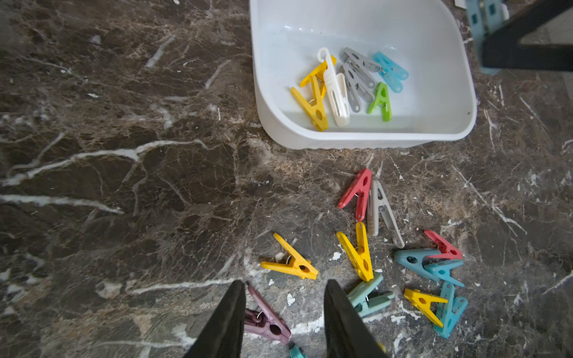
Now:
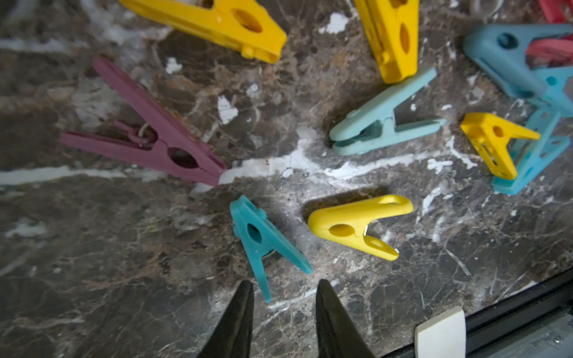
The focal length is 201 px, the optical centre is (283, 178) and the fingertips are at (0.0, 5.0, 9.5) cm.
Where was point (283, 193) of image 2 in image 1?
[315, 342]
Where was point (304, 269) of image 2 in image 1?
out of view
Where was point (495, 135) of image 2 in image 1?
[421, 303]
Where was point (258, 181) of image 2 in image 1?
[303, 335]
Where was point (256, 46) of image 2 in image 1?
[306, 277]
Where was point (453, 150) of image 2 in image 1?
[404, 309]
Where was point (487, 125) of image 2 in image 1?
[415, 298]
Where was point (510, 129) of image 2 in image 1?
[428, 298]
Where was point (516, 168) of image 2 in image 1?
[440, 320]
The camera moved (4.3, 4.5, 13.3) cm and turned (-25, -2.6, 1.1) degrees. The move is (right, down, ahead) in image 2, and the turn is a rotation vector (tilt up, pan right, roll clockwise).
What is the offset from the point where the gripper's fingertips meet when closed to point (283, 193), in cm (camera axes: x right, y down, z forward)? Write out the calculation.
Same point in image 1: (315, 342)
Lens distortion: small
Corrected for the turn = (315, 342) rotated by (25, 2.6, -1.1) degrees = (319, 229)
Disparity in x = 319 - 283 = 36 px
Pixels from centre = 319 - 283 = 36 px
Depth = (focal length * move right - pixels from centre * move ahead) / disparity = (201 * 4.3 - 36 * 13.3) / 36 = (864.3 - 478.8) / 36 = 385.5 / 36 = 10.7 cm
Right of the camera = (x - centre x) * depth / focal length = (283 - 283) * 10.7 / 201 = 0.0 cm
Down from the camera = (y - centre y) * depth / focal length = (193 - 178) * 10.7 / 201 = 0.8 cm
From the fingertips = (right, down, depth) - fingertips = (0.0, 0.8, 10.7) - (0.0, 5.0, 9.5) = (0.0, -4.2, 1.2) cm
Is that point where the fingertips would close? no
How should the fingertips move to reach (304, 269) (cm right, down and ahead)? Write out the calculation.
Same point in image 1: out of view, so can't triangulate
Depth ~ 10.5 cm
Right of the camera ~ 1.1 cm
Down from the camera ~ 4.4 cm
From the fingertips = (right, down, depth) - fingertips = (1.1, 4.4, 10.5) - (0.0, 5.0, 9.5) = (1.1, -0.6, 1.0) cm
Is that point where the fingertips would close? maybe
